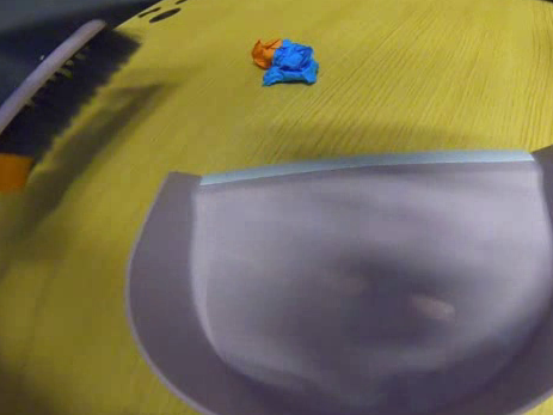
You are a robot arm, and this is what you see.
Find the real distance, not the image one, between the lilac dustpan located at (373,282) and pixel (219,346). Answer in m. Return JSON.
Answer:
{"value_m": 0.075}
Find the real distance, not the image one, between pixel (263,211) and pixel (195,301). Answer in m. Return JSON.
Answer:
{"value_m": 0.059}
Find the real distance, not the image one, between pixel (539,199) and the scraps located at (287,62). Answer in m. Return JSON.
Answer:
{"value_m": 0.206}
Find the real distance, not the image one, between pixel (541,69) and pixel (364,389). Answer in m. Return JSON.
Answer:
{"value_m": 0.287}
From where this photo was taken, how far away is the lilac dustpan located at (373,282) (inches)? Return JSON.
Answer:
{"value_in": 6.1}
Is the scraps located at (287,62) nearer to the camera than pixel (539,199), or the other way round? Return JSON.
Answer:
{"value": "pixel (539,199)"}
